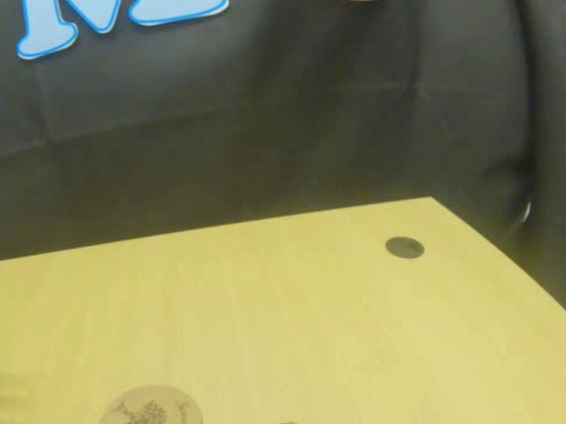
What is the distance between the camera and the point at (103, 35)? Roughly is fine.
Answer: 49 cm.
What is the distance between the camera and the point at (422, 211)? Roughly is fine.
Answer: 63 cm.
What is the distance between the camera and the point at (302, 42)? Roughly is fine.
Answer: 54 cm.
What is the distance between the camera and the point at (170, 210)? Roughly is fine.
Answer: 62 cm.
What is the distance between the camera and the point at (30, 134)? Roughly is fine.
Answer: 53 cm.
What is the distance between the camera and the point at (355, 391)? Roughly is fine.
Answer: 29 cm.
